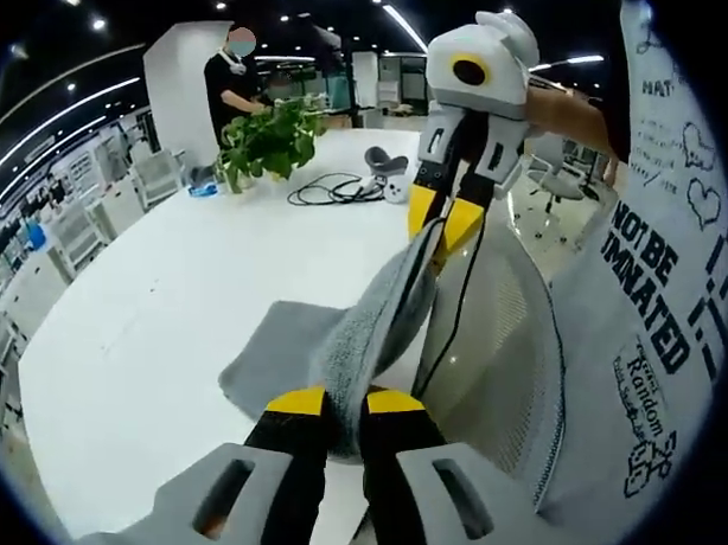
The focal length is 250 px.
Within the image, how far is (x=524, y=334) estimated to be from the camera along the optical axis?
0.755ft

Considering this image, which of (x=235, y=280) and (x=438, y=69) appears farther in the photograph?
(x=235, y=280)

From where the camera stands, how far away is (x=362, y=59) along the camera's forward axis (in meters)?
4.485

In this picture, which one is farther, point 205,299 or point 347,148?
point 347,148

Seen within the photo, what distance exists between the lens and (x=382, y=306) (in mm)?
119

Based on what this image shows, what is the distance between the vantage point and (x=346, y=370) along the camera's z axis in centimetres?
10.5

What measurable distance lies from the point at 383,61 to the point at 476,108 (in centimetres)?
682.7

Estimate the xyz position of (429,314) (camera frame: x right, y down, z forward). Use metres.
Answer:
(0.109, 0.069, 0.402)

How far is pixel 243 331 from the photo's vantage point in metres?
0.379

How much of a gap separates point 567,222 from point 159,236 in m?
3.597

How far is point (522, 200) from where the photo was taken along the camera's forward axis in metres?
2.599

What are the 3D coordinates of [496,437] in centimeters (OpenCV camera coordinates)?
(12.5, 15.3, 17.2)

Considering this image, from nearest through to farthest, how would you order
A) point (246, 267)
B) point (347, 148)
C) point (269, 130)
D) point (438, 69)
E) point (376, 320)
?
point (376, 320) < point (438, 69) < point (246, 267) < point (269, 130) < point (347, 148)

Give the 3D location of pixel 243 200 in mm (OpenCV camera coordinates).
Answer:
(-407, -244, 760)

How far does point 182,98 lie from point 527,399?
3.793m

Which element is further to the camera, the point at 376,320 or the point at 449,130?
the point at 449,130

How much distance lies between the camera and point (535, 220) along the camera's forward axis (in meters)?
2.235

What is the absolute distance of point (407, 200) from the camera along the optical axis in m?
0.707

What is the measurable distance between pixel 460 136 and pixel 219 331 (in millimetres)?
442

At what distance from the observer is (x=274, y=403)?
85mm

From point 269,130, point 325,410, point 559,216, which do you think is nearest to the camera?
point 325,410

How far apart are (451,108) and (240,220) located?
651 mm

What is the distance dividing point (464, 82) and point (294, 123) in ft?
2.227
